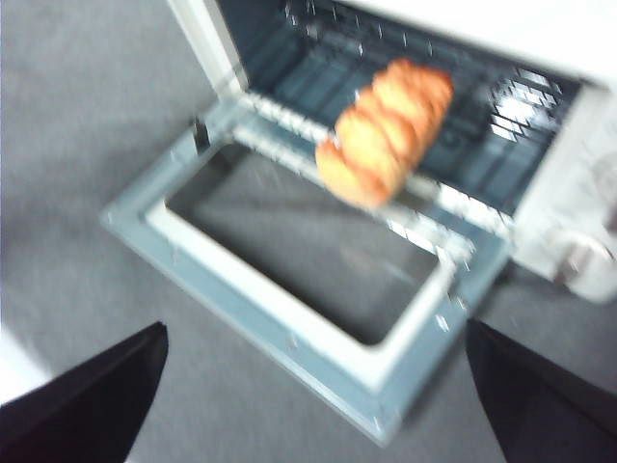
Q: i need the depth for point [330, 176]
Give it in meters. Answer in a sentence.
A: Point [330, 176] sits 0.275m from the camera.
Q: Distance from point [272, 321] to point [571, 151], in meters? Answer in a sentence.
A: Point [272, 321] lies at a distance from point [571, 151] of about 0.218m.
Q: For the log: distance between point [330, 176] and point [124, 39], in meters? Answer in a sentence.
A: The segment joining point [330, 176] and point [124, 39] has a length of 0.422m.
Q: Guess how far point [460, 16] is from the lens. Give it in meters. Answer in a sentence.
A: In this image, the depth of point [460, 16] is roughly 0.192m.
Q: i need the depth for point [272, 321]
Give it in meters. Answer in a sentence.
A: The camera depth at point [272, 321] is 0.321m.
